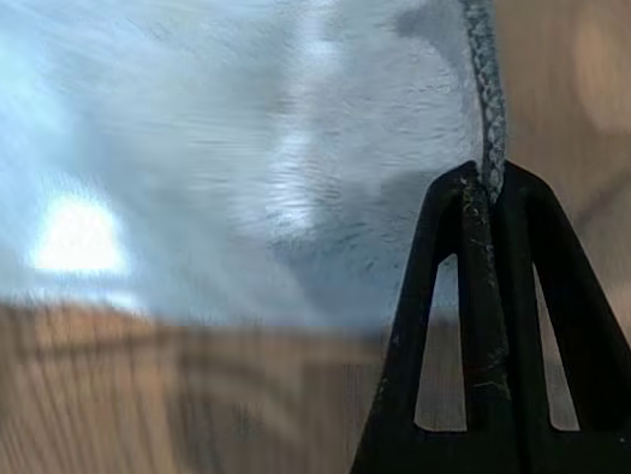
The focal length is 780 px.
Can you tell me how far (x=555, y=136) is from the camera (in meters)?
0.26

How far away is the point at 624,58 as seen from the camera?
248 millimetres

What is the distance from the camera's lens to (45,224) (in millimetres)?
272

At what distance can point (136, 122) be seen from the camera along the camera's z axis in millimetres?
258

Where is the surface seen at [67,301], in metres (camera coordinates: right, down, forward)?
(-0.081, 0.021, 0.275)

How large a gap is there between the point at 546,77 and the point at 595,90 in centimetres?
1.7

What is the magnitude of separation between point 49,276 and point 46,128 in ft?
0.16

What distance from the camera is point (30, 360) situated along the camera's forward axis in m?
0.28

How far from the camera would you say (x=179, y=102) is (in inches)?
10.01

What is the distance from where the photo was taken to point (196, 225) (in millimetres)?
261

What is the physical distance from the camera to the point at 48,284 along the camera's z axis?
0.28 meters

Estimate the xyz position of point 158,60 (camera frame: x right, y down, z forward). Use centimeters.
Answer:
(-4.8, -5.5, 25.2)

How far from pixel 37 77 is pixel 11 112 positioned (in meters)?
0.01

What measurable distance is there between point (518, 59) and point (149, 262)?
0.14m

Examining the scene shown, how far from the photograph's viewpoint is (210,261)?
0.26 metres

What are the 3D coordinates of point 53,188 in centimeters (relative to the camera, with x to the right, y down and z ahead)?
(-8.4, -1.6, 26.9)
